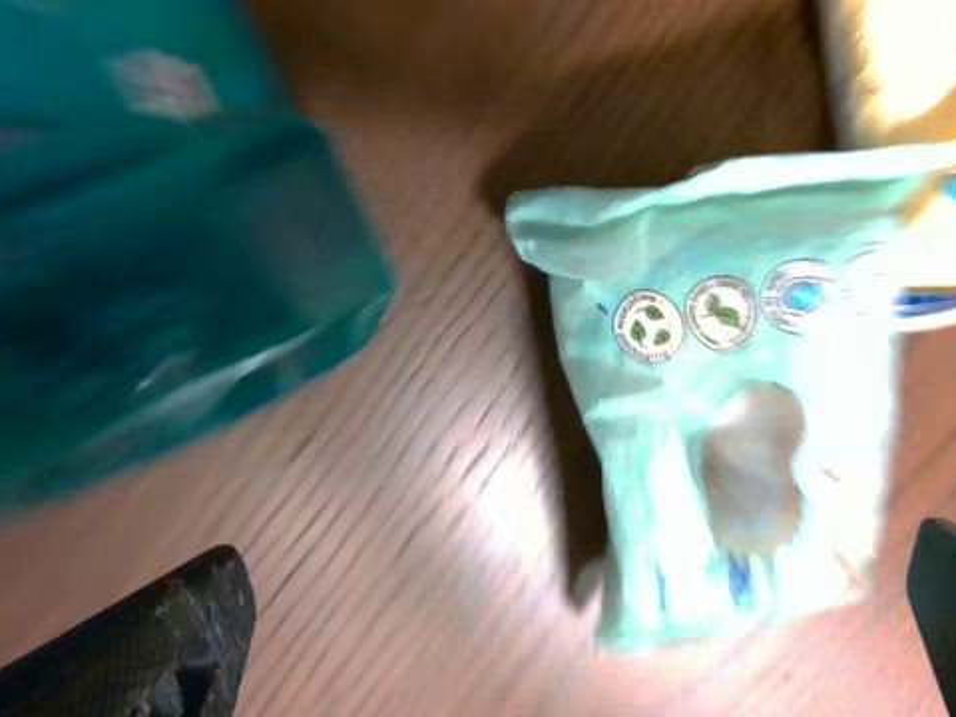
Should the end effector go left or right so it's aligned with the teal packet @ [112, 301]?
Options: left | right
left
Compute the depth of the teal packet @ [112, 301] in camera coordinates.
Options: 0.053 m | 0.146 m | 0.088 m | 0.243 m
0.088 m
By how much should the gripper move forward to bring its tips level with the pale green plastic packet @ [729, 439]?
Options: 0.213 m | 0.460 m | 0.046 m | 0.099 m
0.046 m
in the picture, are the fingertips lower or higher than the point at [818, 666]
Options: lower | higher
higher
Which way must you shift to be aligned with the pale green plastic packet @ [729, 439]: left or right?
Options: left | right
right
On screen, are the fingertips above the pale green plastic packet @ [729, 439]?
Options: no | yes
no
